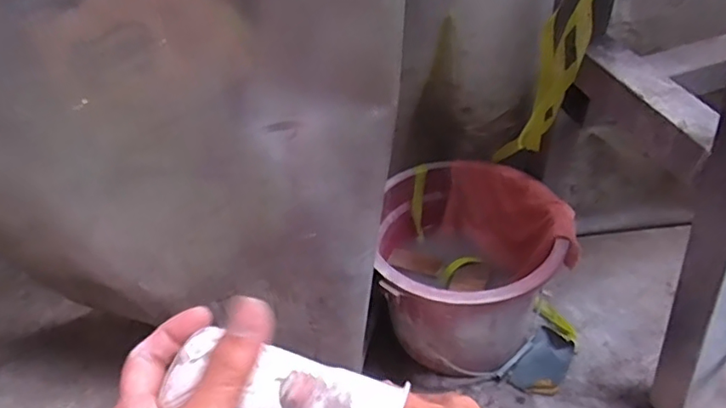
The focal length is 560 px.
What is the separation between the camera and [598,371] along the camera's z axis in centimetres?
81.6

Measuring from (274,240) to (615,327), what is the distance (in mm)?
566

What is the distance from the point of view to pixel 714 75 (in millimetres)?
558

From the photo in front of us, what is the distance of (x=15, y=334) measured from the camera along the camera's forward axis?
0.971 meters

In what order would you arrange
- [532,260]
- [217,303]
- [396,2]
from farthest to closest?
[532,260], [217,303], [396,2]

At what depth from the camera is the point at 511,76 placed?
30.58 inches

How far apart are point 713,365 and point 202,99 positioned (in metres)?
0.653

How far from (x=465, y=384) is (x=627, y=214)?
1.497 ft

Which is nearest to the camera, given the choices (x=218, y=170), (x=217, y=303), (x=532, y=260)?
(x=218, y=170)

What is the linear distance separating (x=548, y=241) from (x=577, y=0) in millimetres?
299

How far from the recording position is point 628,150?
2.897 feet

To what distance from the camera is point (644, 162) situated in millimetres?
882

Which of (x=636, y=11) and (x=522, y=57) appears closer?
(x=522, y=57)

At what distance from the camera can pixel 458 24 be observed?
2.286 feet

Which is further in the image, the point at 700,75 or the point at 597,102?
the point at 597,102

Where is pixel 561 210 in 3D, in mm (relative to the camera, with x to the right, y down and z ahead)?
(268, 9, 755)

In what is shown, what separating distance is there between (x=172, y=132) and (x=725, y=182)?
550 mm

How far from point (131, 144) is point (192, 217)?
0.327 ft

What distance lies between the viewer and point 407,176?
0.856m

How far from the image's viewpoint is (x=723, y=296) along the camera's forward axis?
0.609m

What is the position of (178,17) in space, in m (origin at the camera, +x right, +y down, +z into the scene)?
(-0.174, -0.175, 0.524)

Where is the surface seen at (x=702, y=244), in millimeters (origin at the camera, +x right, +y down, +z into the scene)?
(361, 43, 593)

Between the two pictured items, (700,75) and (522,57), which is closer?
(700,75)
